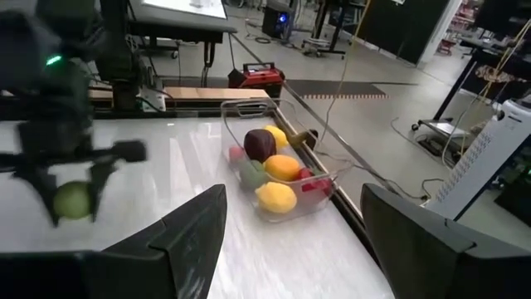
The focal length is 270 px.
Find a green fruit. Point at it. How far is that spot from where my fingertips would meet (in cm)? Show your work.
Where the fingertips would meet: at (293, 198), depth: about 10.9 cm
Green fruit: at (72, 198), depth: about 32.8 cm
Forward = object depth - fingertip depth = 32.8 - 10.9 = 21.9 cm
Right of the fingertips: about -25.1 cm
Down from the fingertips: about 3.9 cm
Total distance = sqrt(forward^2 + right^2 + down^2) = sqrt(21.9^2 + (-25.1)^2 + 3.9^2) = 33.5 cm
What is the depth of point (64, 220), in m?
0.39
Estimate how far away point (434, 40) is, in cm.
465.0
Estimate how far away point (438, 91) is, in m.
4.12
